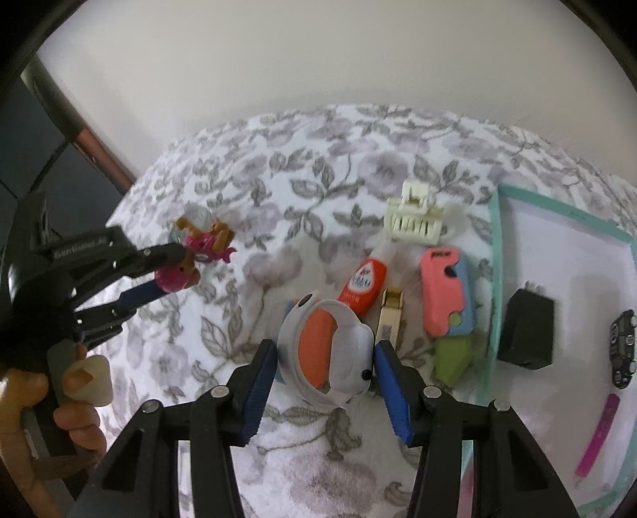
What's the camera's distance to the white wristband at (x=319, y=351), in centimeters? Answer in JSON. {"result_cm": 17.5}
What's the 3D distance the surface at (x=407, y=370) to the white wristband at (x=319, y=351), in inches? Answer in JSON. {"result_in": 3.6}
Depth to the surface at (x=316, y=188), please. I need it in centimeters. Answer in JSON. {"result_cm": 27.6}
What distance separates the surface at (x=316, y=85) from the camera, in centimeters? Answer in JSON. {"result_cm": 35.7}
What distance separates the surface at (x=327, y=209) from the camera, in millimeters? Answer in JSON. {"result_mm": 257}
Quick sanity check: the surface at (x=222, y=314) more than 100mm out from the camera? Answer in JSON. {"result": true}
